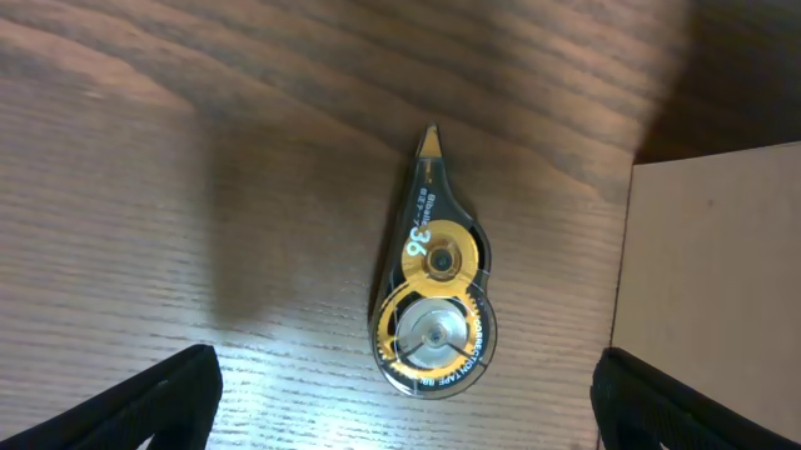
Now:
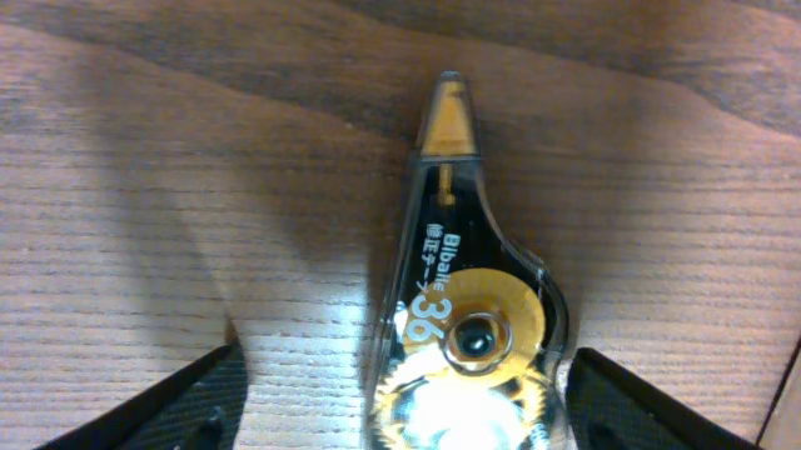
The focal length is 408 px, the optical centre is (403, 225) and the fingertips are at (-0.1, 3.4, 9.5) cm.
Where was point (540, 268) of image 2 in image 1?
[474, 222]
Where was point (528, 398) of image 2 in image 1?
[470, 302]
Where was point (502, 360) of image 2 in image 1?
[456, 275]
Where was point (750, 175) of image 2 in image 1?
[573, 203]
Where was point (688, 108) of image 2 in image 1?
[540, 164]
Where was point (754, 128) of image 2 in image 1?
[571, 179]
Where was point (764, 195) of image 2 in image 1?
[581, 215]
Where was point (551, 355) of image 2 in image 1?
[484, 274]
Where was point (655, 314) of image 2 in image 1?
[535, 281]
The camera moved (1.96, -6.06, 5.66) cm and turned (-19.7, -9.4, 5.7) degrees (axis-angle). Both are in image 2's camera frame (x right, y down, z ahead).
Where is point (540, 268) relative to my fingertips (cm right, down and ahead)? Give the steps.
Same point in image 1: (474, 222)
Lens distortion: small
Corrected for the turn = (474, 222) rotated by (19.7, 9.4, -5.7) degrees = (546, 60)
Parallax in y = 60 − 268 = -208 px
Pixels from centre = 60 − 225 = -165 px
Depth = (focal length × move down − pixels from centre × move ahead) ÷ parallax = (408 × (-6.06) − (-165) × 5.66) ÷ (-208) = (-2472.48 − (-933.9)) ÷ (-208) = -1538.58 ÷ (-208) = 7.4 cm
Right of the camera = (x − centre x) × depth ÷ focal length = (540 − 403) × 7.4 ÷ 408 = 2.5 cm
Down from the camera = (y − centre y) × depth ÷ focal length = (268 − 225) × 7.4 ÷ 408 = 0.8 cm
From the fingertips = (right, down, depth) − fingertips = (2.5, 0.8, 7.4) − (-0.1, 3.4, 9.5) = (2.6, -2.6, -2.1) cm
Between the fingers? no
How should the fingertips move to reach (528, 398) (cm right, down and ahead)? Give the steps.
Same point in image 1: (470, 302)
Lens distortion: small
Corrected for the turn = (470, 302) rotated by (19.7, 9.4, -5.7) degrees = (542, 150)
Parallax in y = 150 − 398 = -248 px
Pixels from centre = 150 − 225 = -75 px
Depth = (focal length × move down − pixels from centre × move ahead) ÷ parallax = (408 × (-6.06) − (-75) × 5.66) ÷ (-248) = (-2472.48 − (-424.5)) ÷ (-248) = -2047.98 ÷ (-248) = 8.3 cm
Right of the camera = (x − centre x) × depth ÷ focal length = (528 − 403) × 8.3 ÷ 408 = 2.5 cm
Down from the camera = (y − centre y) × depth ÷ focal length = (398 − 225) × 8.3 ÷ 408 = 3.5 cm
From the fingertips = (right, down, depth) − fingertips = (2.5, 3.5, 8.3) − (-0.1, 3.4, 9.5) = (2.6, 0.1, -1.2) cm
Between the fingers? maybe
